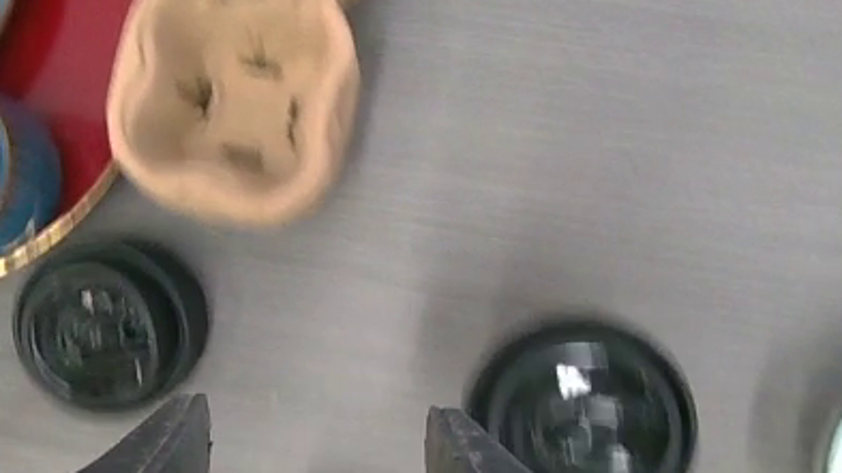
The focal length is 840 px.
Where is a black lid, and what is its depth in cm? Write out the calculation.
Location: (579, 397)
Opposite edges: (504, 349), (686, 470)
Size in pixels = sqrt((686 - 504)^2 + (470 - 349)^2) = 219 px
True size: about 7.9 cm
Depth = focal length * true size / size in pixels = 840 * 7.9 / 219 = 30.3 cm
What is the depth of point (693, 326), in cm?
40.6
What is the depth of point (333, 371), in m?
0.426
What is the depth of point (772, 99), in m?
0.406
